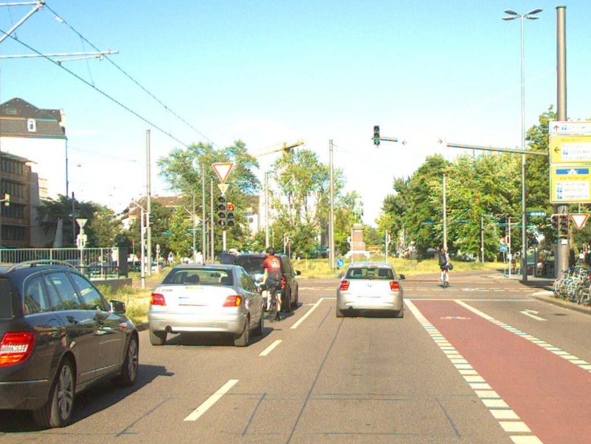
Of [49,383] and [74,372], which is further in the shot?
[74,372]

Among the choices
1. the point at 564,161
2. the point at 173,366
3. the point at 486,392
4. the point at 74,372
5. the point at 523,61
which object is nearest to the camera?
the point at 74,372

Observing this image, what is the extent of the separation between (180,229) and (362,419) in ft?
236

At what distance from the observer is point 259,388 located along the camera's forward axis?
36.6ft

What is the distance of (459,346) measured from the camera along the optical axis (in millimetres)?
16642

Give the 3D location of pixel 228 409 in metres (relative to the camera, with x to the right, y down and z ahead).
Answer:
(-0.69, 1.84, 9.70)

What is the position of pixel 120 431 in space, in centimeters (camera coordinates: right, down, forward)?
(-157, 180, 858)

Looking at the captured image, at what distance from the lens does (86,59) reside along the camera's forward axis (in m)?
21.9

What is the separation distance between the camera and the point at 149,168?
7495 cm

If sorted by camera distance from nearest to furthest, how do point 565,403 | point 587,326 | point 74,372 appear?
point 74,372, point 565,403, point 587,326

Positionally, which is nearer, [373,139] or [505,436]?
[505,436]

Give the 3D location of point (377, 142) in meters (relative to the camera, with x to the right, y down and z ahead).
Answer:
(3.54, -3.23, 40.01)

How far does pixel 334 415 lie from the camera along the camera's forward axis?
920 centimetres

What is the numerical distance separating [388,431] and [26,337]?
3200 mm

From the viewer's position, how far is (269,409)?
9715 mm

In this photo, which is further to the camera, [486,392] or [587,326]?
[587,326]

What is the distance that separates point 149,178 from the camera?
2954 inches

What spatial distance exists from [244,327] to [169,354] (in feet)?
4.74

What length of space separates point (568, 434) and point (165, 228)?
242 feet

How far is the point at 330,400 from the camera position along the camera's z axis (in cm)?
1012

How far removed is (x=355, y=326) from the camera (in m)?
21.5

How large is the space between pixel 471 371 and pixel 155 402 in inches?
182

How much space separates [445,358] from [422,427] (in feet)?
20.1
